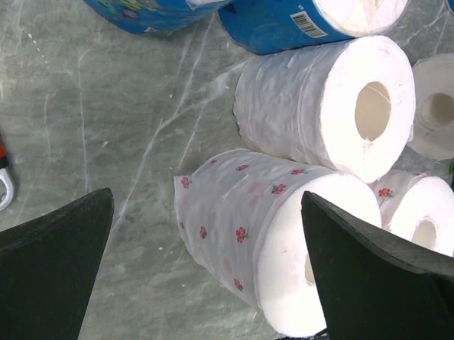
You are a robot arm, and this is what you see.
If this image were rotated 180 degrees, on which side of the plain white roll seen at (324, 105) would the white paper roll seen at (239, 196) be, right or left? right
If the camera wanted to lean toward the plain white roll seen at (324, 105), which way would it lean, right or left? right
